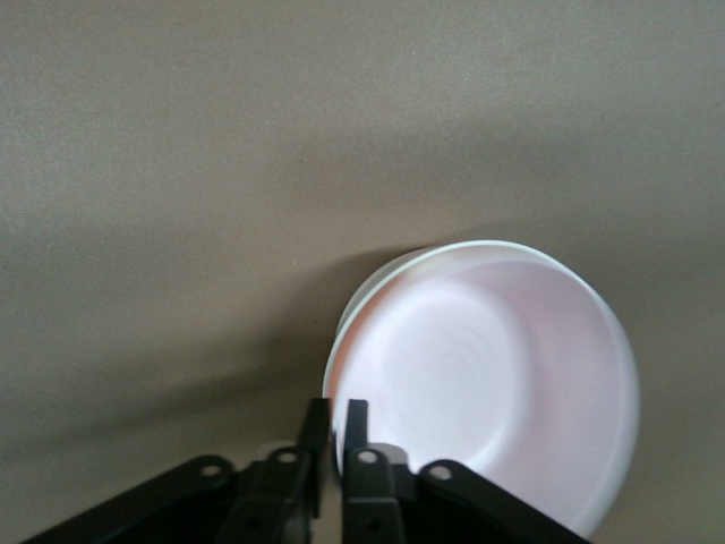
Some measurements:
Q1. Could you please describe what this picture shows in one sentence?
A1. A black two-fingered gripper is holding or touching the rim of a round, empty white container above a plain greyish-brown surface.

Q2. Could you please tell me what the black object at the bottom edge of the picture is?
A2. A robotic gripper

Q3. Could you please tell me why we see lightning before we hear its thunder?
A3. Light travels through air much faster than sound does.

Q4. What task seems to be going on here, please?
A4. Grasping a cup or bowl by its rim

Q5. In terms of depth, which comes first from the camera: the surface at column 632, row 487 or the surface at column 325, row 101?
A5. surface at column 325, row 101

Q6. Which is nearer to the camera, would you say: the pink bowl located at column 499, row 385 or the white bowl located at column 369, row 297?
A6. white bowl

